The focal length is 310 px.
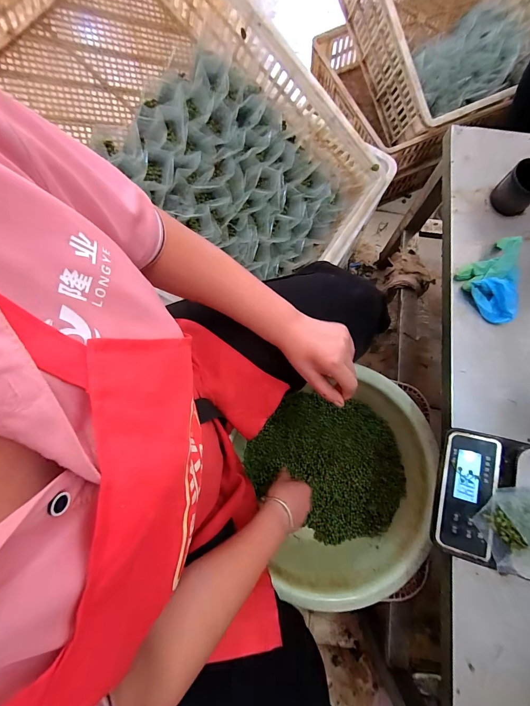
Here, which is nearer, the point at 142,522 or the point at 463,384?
the point at 142,522

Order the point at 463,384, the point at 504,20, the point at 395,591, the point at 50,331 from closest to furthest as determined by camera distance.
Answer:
the point at 50,331 → the point at 463,384 → the point at 395,591 → the point at 504,20

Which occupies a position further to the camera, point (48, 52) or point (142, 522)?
point (48, 52)

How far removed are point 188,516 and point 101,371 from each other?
0.14 meters

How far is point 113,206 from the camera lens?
26.4 cm

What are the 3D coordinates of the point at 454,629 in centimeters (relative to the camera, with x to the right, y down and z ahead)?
(23.6, 34.3, 38.3)

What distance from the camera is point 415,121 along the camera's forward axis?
758 mm

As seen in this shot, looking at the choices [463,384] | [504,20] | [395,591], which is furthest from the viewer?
[504,20]

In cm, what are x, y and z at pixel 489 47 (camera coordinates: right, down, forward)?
(56.7, -77.1, 75.7)

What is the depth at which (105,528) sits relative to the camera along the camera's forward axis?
0.18 metres

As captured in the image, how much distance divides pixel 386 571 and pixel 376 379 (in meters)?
0.31

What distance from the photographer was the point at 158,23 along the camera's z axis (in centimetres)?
60.2

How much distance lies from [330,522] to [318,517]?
0.02 meters

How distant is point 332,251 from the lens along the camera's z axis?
0.62 metres

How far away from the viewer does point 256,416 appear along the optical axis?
459 mm

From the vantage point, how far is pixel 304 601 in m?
0.49

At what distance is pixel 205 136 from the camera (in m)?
0.55

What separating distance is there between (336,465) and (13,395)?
574mm

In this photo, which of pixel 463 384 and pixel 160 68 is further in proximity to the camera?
pixel 160 68

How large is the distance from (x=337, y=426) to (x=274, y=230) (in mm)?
423

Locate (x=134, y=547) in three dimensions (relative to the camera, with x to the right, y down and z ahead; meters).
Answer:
(-0.077, 0.115, 0.191)

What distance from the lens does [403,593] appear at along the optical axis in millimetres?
496

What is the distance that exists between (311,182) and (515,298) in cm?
46.9
